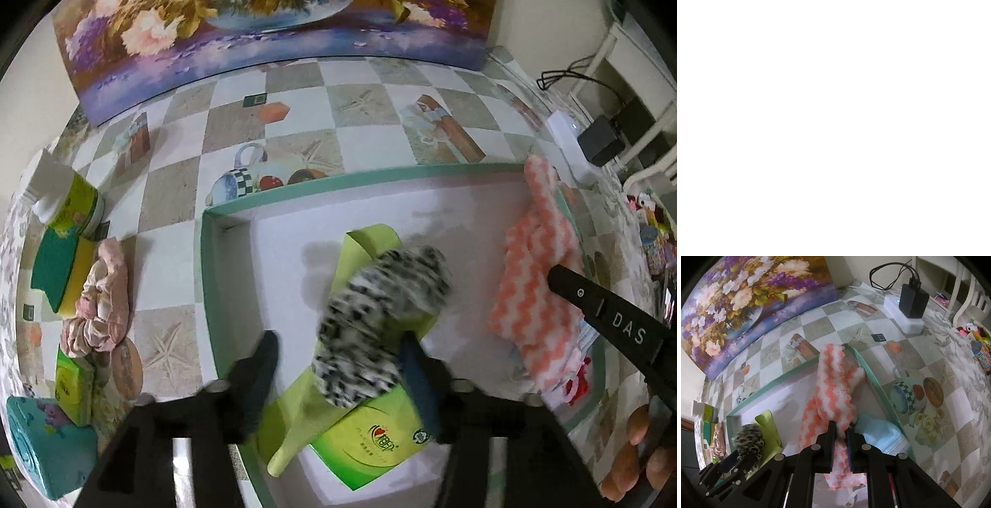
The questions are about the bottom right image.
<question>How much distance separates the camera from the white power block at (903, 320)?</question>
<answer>approximately 7.1 in</answer>
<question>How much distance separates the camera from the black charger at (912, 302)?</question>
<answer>approximately 5.2 in</answer>
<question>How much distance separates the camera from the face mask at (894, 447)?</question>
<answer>approximately 4.4 in</answer>
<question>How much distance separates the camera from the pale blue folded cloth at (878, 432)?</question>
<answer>approximately 4.7 in</answer>
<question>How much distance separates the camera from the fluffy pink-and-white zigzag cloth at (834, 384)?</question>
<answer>approximately 4.9 in</answer>
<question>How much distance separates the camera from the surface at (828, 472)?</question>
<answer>approximately 2.5 in</answer>
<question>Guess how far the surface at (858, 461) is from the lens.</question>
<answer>approximately 2.6 in</answer>
